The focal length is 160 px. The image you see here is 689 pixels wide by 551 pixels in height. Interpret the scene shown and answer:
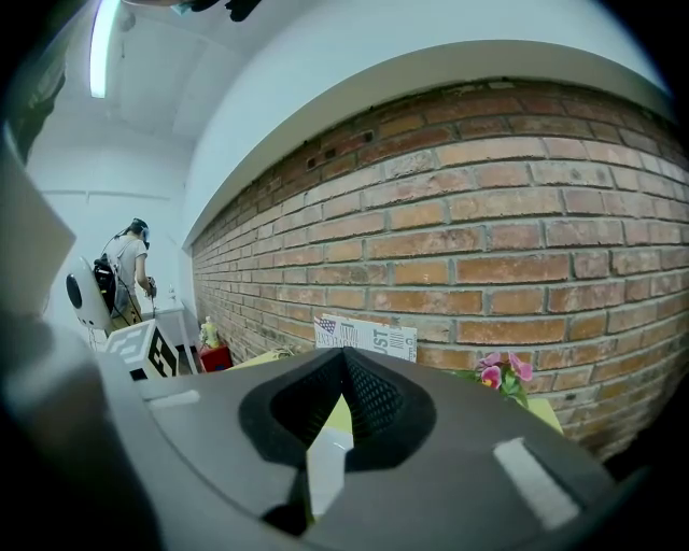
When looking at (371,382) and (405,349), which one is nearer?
(371,382)

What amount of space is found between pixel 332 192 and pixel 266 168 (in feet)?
1.283

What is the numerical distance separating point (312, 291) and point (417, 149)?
44.1 cm

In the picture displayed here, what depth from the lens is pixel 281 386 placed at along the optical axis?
6.0cm

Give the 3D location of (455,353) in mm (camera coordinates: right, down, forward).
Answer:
(222, 162, 267)

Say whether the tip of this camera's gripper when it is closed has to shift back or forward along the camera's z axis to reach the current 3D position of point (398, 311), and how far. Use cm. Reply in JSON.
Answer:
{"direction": "forward", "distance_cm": 22.4}

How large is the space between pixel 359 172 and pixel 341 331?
381mm

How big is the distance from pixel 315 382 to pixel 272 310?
57.3 cm

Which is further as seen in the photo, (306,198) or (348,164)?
(306,198)

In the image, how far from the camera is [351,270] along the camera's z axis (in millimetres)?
389

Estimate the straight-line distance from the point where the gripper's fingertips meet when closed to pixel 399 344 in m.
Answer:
0.212

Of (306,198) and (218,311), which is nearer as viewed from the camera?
(306,198)

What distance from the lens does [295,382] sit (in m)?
0.066

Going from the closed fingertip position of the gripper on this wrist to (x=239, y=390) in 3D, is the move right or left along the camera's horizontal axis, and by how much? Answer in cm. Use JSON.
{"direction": "left", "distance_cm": 3.8}

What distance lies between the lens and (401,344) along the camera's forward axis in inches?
10.63

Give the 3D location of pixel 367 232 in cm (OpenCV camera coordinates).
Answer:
(5.3, -8.9, 36.0)

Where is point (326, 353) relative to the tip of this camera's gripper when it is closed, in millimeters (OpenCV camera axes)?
(-4, -1, -8)

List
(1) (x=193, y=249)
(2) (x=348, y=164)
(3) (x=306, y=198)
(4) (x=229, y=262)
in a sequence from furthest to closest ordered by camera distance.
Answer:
1. (1) (x=193, y=249)
2. (4) (x=229, y=262)
3. (3) (x=306, y=198)
4. (2) (x=348, y=164)

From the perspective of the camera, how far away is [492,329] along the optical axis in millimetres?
230

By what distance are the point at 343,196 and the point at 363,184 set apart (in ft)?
0.190

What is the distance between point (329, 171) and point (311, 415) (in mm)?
492

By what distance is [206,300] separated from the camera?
49.39 inches

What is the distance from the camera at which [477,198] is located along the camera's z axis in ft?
0.771

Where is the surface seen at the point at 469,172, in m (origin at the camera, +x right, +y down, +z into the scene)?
(0.239, -0.189, 0.235)

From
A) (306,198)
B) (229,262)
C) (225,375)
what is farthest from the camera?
(229,262)

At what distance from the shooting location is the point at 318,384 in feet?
0.261

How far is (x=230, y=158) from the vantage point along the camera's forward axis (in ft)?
1.635
